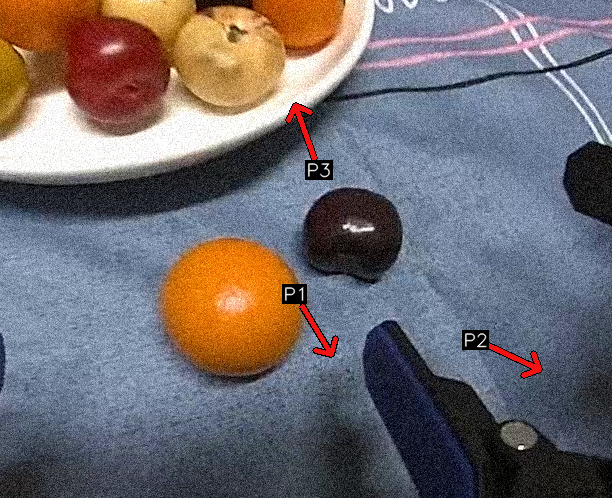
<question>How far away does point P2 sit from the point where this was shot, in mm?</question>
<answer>172 millimetres.</answer>
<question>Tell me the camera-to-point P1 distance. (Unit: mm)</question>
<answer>162 millimetres.</answer>
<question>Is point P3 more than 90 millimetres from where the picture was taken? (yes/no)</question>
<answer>Yes.</answer>
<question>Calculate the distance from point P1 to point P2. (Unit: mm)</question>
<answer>77 millimetres.</answer>
